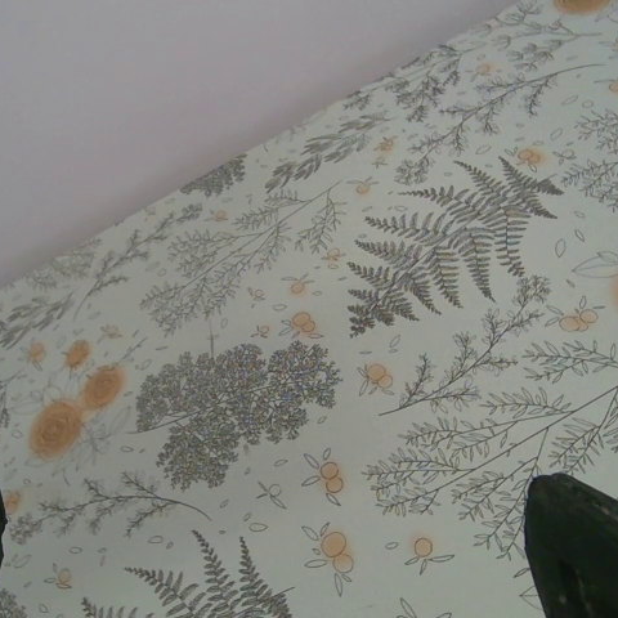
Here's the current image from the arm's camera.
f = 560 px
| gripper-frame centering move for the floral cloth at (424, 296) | 3.9 inches to the right, then 2.4 inches down |
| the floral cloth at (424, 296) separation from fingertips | 10.2 inches |
